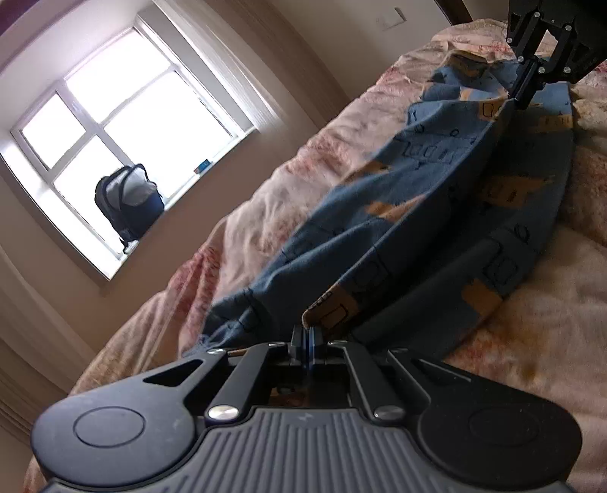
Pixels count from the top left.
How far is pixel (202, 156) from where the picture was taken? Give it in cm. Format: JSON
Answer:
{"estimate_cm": 204.2}
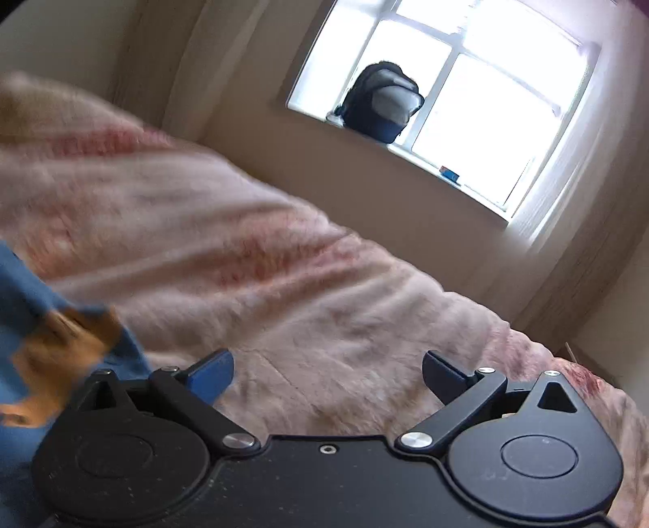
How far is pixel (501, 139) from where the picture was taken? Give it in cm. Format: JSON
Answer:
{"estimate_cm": 164.7}
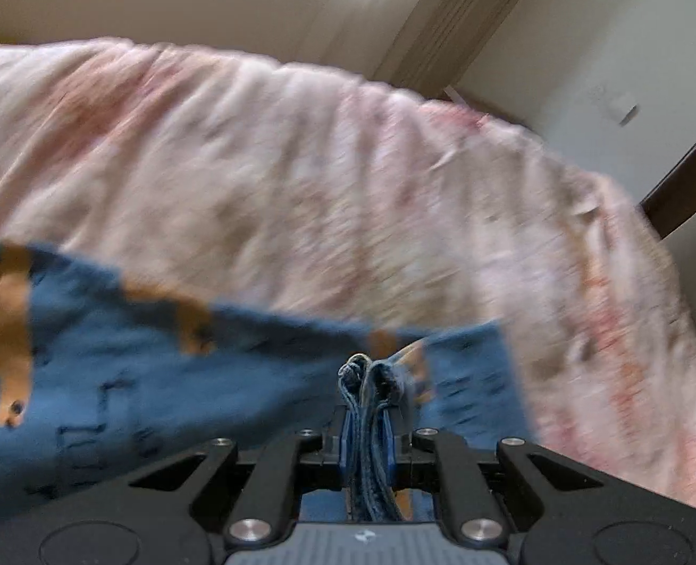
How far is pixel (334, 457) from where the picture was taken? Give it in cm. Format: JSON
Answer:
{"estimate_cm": 8.9}
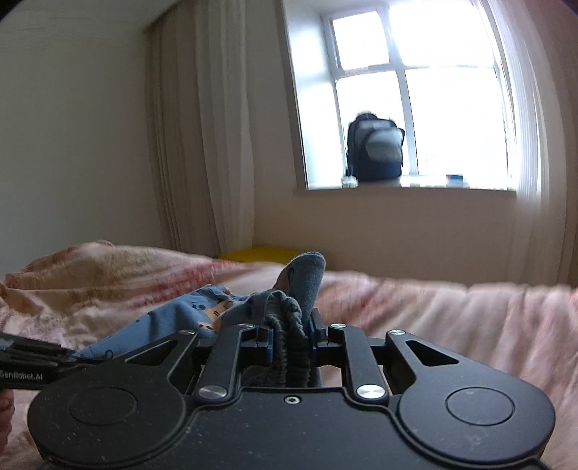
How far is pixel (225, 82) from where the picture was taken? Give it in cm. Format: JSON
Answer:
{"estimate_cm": 151.2}
